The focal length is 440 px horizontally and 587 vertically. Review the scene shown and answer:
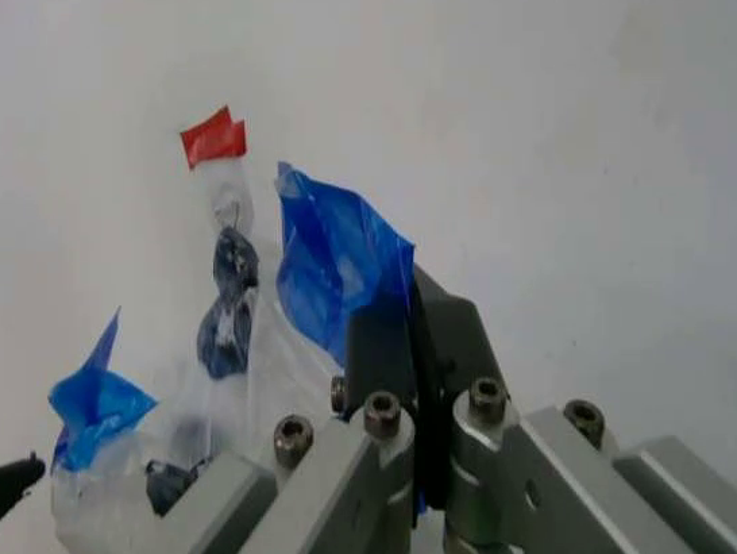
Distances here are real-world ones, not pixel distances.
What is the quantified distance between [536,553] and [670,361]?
377mm

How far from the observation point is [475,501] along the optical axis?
0.092m

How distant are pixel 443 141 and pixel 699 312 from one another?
23.8 centimetres

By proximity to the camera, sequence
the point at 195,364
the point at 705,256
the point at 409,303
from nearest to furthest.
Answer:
the point at 409,303, the point at 705,256, the point at 195,364

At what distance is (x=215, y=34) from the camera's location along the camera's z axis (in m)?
0.400

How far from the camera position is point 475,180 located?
15.07 inches

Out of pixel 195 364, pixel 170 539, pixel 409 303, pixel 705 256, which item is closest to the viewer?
pixel 170 539

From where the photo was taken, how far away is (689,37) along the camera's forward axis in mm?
340

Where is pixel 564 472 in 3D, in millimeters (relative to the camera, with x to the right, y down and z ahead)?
(31, 23, 70)

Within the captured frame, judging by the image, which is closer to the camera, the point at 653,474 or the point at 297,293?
the point at 653,474

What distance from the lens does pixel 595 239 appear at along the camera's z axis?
0.374 meters

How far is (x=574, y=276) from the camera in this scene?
1.252 feet

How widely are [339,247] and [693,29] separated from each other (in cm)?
34.7

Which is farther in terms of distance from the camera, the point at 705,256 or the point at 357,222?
the point at 705,256

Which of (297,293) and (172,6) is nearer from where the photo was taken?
(297,293)

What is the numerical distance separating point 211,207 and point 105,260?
134mm

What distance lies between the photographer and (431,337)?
111 millimetres

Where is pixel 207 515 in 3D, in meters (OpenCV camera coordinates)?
(-0.025, 0.028, 0.068)

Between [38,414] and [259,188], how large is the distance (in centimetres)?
35.7

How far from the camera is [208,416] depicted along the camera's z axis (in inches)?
16.22

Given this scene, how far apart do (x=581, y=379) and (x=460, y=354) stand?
33.7cm

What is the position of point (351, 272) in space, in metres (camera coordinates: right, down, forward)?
(-0.006, -0.001, 0.143)

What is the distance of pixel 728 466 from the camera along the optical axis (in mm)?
378
